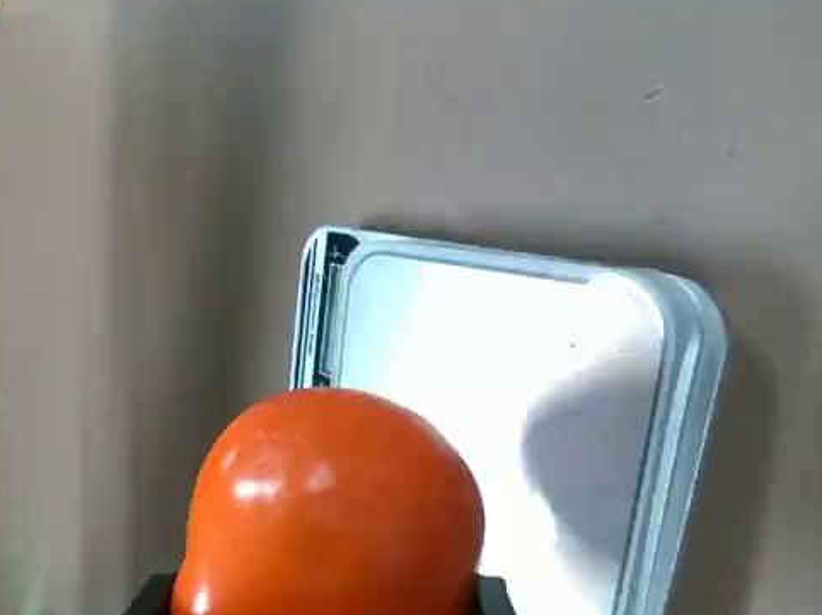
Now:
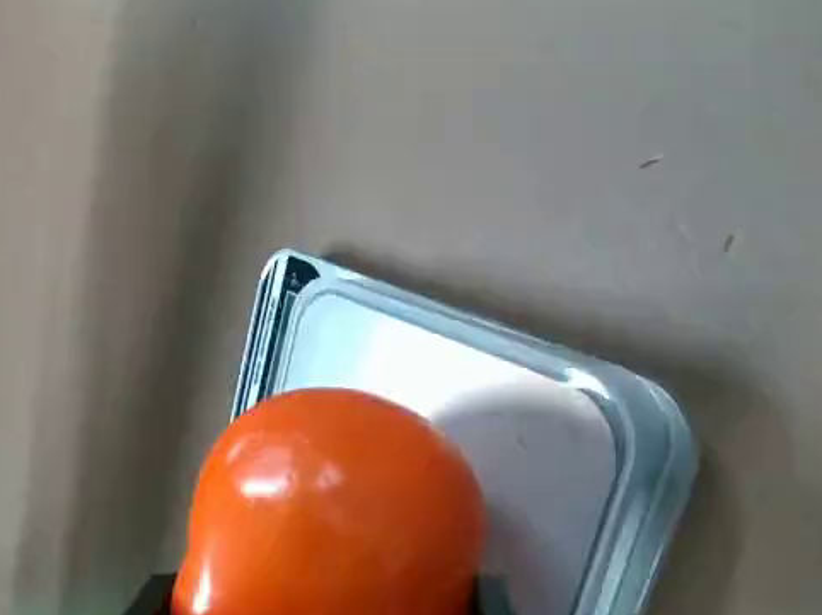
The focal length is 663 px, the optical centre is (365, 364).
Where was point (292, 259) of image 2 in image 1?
[331, 234]
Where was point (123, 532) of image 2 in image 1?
hidden
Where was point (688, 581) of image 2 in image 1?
[738, 452]
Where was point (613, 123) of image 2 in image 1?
[614, 62]
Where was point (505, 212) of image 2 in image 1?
[524, 158]
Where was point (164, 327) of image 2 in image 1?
[204, 325]
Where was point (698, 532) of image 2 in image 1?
[741, 407]
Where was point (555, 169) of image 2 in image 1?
[565, 112]
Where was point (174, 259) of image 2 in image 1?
[205, 260]
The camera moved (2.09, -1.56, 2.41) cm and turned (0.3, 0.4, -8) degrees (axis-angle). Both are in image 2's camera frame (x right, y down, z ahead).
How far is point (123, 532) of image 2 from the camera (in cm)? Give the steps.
Same point in image 1: hidden, so can't triangulate
Depth ≈ 46.6 cm
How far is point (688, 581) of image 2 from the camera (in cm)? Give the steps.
Same point in image 1: (738, 452)
Lens distortion: small
Corrected for the turn = (738, 452) rotated by (-0.3, -0.4, 8) degrees = (716, 506)
Shift in y = 506 - 581 = -75 px
Pixels from centre = 506 - 364 = 142 px
Depth = (focal length · move down - pixels from centre · move ahead) / shift = (663 · (-1.56) - 142 · 2.41) / (-75) = (-1034.28 - 342.22) / (-75) = -1376.5 / (-75) = 18.4 cm
